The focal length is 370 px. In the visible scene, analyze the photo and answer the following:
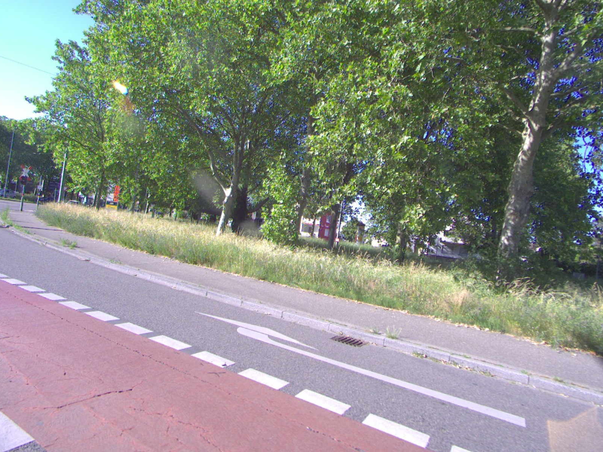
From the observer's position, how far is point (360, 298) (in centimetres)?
882

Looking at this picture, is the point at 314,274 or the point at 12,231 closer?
the point at 314,274

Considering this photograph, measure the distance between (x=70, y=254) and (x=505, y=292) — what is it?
13.0 metres

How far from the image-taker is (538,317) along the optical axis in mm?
7371

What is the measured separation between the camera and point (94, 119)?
109ft

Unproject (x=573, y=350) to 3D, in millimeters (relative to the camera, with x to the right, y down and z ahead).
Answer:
(4862, 2154, 6717)

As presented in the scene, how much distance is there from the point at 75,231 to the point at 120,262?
868cm

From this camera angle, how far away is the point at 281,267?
413 inches

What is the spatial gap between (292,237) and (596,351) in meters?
12.1

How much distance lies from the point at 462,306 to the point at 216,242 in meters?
8.41

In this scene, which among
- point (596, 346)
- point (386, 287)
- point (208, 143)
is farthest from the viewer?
point (208, 143)

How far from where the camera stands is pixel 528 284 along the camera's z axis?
956 cm

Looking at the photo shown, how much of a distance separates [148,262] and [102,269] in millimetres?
1641

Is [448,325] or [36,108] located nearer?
[448,325]

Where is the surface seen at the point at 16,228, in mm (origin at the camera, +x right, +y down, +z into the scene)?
(-13202, 114, 16936)

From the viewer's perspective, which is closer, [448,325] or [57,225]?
[448,325]

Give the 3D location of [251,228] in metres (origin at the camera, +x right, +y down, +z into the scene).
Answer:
(-4.88, 0.26, 36.06)

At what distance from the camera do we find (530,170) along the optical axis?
11.2 metres

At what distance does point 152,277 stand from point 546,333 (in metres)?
8.52

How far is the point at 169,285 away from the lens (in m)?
8.73

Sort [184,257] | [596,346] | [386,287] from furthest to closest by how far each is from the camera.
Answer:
[184,257]
[386,287]
[596,346]

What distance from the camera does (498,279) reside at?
10815 mm

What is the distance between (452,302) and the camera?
8.23 meters
